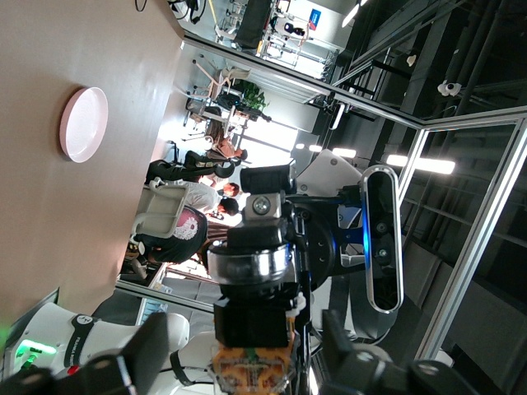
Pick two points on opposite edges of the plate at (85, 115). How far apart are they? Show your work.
Actual size ≈ 17.9 cm
Edge pixels: (76, 161), (90, 87)
Size in the image = √((90 − 76)² + (161 − 87)²) = 75 px
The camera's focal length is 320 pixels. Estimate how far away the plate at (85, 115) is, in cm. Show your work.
Distance = focal length × actual size ÷ size in the image = 320 × 17.9 ÷ 75 = 76.4 cm
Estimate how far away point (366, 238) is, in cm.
23.0
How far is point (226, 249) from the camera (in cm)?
19.2
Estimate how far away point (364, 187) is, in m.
0.225
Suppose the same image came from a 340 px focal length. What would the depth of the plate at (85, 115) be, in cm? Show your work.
Distance = focal length × actual size ÷ size in the image = 340 × 17.9 ÷ 75 = 81.1 cm
